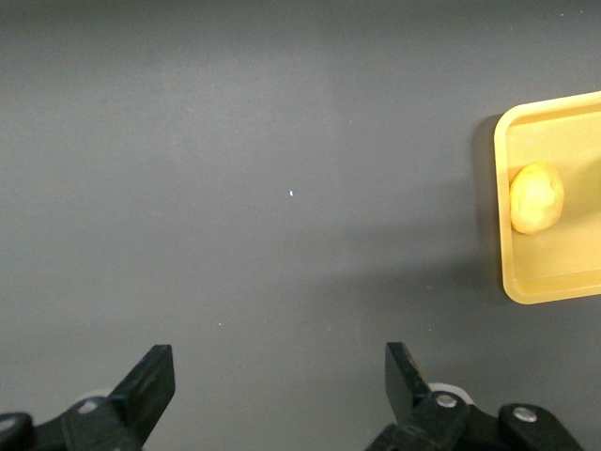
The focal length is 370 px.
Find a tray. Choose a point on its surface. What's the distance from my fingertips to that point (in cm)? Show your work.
Where the fingertips would meet: at (280, 367), depth ≈ 16.4 cm
Tray: at (549, 265), depth ≈ 50.9 cm
Forward = object depth − fingertip depth = 50.9 − 16.4 = 34.5 cm
Right of the fingertips ≈ 35.8 cm
Down from the fingertips ≈ -1.2 cm
Total distance = √(forward² + right² + down²) = √(34.5² + 35.8² + (-1.2)²) = 49.7 cm
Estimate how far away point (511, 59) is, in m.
0.461
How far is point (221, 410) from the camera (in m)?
0.563
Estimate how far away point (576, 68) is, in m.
0.462
